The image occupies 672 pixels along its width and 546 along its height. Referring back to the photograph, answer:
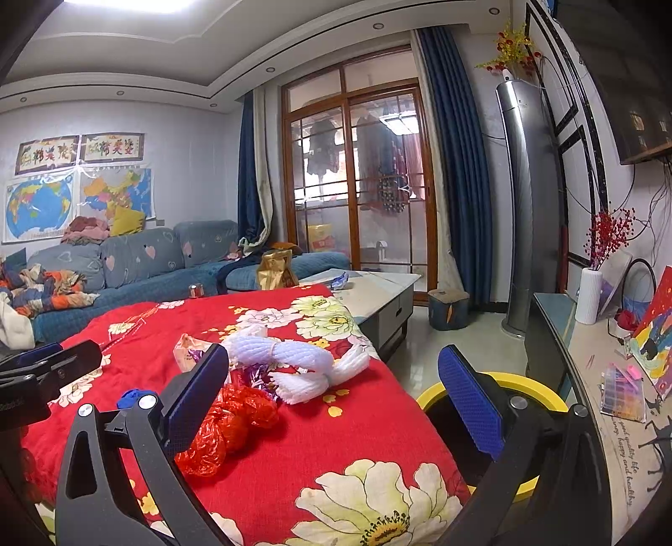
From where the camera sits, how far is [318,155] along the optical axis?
8.829ft

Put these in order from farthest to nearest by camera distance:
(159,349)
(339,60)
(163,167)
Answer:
(163,167)
(339,60)
(159,349)

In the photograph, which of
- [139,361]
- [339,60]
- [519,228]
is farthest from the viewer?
[339,60]

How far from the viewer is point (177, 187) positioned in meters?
2.677

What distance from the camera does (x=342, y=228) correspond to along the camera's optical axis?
272.4cm

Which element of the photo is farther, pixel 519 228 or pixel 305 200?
pixel 305 200

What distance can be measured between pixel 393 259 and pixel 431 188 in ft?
2.613

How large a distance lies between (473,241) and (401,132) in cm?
129.9

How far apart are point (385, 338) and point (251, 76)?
10.124 ft

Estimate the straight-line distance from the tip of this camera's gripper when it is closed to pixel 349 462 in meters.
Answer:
0.152

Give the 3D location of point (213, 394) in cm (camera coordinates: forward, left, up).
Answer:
(8.8, 4.9, -4.8)

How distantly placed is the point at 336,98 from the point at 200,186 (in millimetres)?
2055

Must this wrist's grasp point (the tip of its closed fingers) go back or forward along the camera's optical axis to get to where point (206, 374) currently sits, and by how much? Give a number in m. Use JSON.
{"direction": "back", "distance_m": 0.043}

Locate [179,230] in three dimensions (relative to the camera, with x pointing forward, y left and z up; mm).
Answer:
(2564, 1789, 522)

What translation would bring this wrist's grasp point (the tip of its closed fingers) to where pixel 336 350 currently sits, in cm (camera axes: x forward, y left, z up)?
(29.1, -0.3, -8.8)

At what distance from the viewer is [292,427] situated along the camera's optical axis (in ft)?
0.825

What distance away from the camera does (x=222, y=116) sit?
120.95 inches

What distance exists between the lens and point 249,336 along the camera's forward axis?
34.5 centimetres

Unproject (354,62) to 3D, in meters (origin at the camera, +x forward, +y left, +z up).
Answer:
(2.120, -0.224, 2.355)

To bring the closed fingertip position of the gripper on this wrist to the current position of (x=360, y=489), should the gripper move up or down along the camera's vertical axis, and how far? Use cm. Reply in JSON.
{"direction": "down", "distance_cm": 14.5}

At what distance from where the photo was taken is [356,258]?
2.648m

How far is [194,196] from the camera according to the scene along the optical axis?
2908 mm

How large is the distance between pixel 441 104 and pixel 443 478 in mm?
2255

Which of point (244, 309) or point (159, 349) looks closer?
point (159, 349)

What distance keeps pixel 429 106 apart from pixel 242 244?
229.4 centimetres

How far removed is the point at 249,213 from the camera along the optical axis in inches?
107.22
